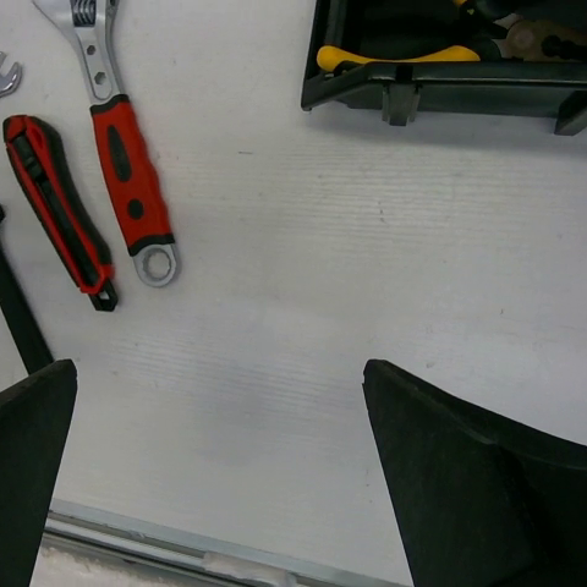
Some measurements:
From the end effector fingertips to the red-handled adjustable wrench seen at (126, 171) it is 21.6 cm.
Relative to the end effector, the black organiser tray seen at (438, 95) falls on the right.
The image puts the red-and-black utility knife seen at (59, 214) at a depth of 33.9 cm.
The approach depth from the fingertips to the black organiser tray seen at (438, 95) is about 15.4 cm.
